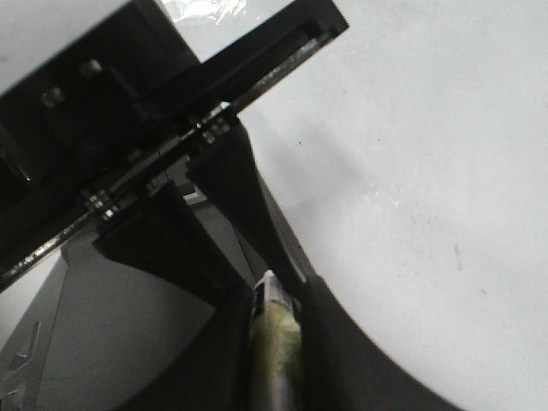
Work out which of pixel (273,116) and pixel (403,193) is closer to the camera.
=> pixel (403,193)
Work out which of pixel (333,211) and pixel (81,169) is closer to the camera.
=> pixel (81,169)
Work out which of pixel (316,215) and pixel (432,137) is closer to the camera.
=> pixel (432,137)
Tell me the distance between the camera and pixel (75,132). (Unit: cm)
=> approx. 11.6 centimetres
What is the distance between pixel (432,137) and pixel (75,132), measured point to point? (Unit: cm)
=> approx. 18.1 centimetres
distance from pixel (316,215) to pixel (333,211)? (Unit: cm)
=> approx. 1.3 centimetres
